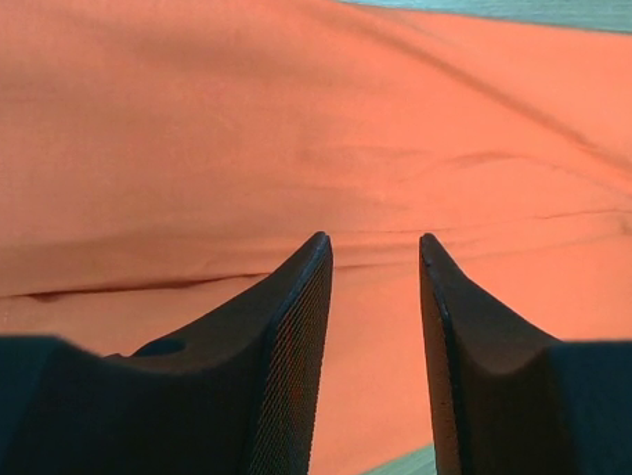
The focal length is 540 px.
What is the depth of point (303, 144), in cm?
21.8
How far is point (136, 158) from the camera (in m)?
0.19
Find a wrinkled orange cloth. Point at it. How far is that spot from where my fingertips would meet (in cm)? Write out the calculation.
Where the fingertips would meet: at (371, 244), depth ≈ 14.9 cm
Wrinkled orange cloth: at (156, 135), depth ≈ 18.8 cm
Forward = object depth - fingertip depth = 18.8 - 14.9 = 3.9 cm
Right of the fingertips ≈ -7.7 cm
Down from the fingertips ≈ -3.3 cm
Straight-line distance = √(forward² + right² + down²) = √(3.9² + (-7.7)² + (-3.3)²) = 9.2 cm
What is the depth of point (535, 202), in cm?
28.4
